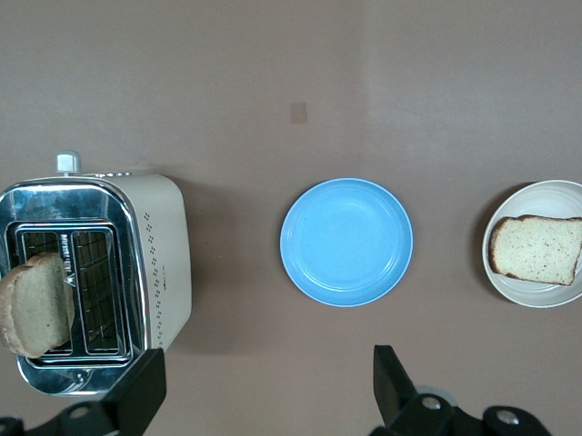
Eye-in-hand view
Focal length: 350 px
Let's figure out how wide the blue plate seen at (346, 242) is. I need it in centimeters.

20.0 centimeters, roughly.

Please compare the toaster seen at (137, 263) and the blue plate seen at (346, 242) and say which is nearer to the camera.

The toaster is closest.

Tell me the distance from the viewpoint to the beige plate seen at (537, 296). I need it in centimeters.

Somewhere near 54.7 centimeters.

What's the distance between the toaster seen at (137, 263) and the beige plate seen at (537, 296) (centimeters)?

Looks like 57.9 centimeters.

